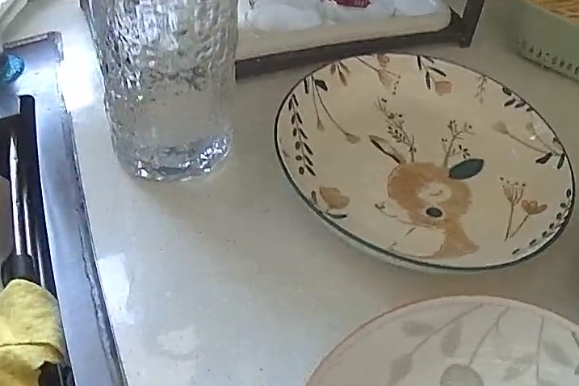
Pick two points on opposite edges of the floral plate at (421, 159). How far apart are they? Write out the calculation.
Physical size ≈ 18.1 cm
Edges: (279, 108), (568, 217)
Apparent size = √((568 − 279)² + (217 − 108)²) = 309 px
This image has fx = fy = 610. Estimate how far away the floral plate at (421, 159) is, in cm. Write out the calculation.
Distance from the camera = focal length × physical size ÷ apparent size = 610 × 18.1 ÷ 309 = 35.7 cm
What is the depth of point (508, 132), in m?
0.392
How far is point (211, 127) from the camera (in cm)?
32.6
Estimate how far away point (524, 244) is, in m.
0.333
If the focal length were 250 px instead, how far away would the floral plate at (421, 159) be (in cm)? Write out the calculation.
Distance from the camera = focal length × physical size ÷ apparent size = 250 × 18.1 ÷ 309 = 14.6 cm
